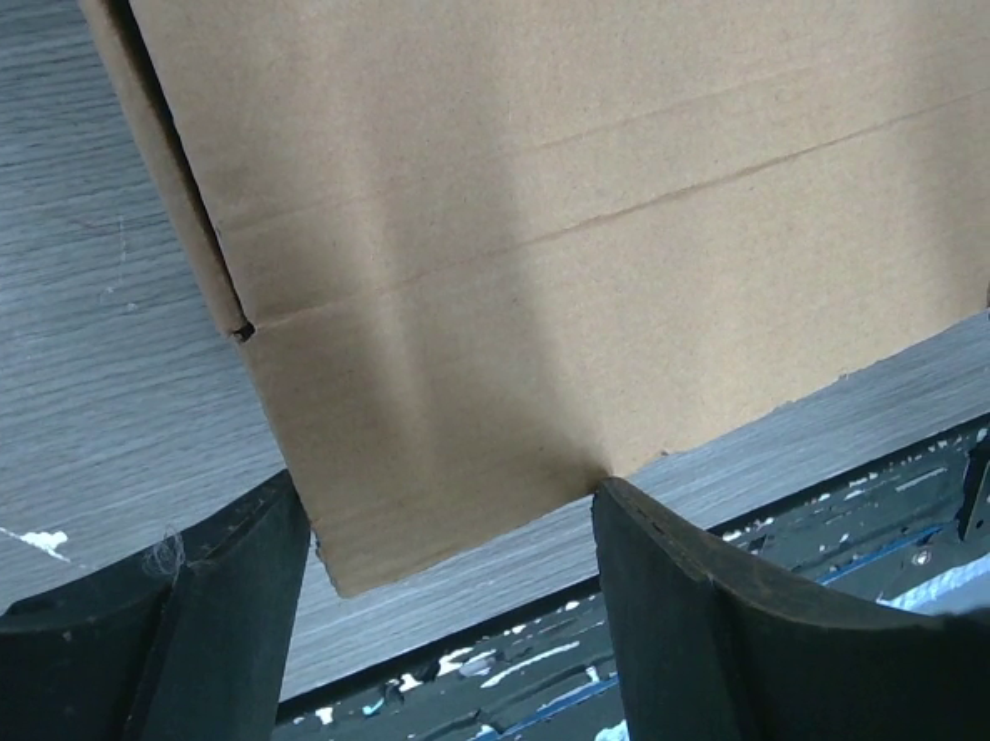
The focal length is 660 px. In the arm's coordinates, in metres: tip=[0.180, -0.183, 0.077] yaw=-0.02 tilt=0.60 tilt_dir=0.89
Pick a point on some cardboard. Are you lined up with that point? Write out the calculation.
Cardboard: at (543, 242)
Spot straight below the gripper: (447, 478)
Gap right in the image ≈ 0.016 m
Gap up in the image ≈ 0.053 m
Image right, in the arm's axes = (cos(yaw), sin(yaw)) = (cos(-0.02), sin(-0.02)) = (1.000, -0.020)
Image up, in the arm's axes = (-sin(yaw), cos(yaw)) = (0.020, 1.000)
Move = gap right × image right + gap up × image up = 0.016 × (1.000, -0.020) + 0.053 × (0.020, 1.000) = (0.017, 0.053) m
Target = tip + move = (0.180, -0.183) + (0.017, 0.053) = (0.197, -0.130) m
Length of the move = √(0.017² + 0.053²) = 0.056 m
Lined up (within 0.02 m)? 0.056 ≥ 0.02, so no
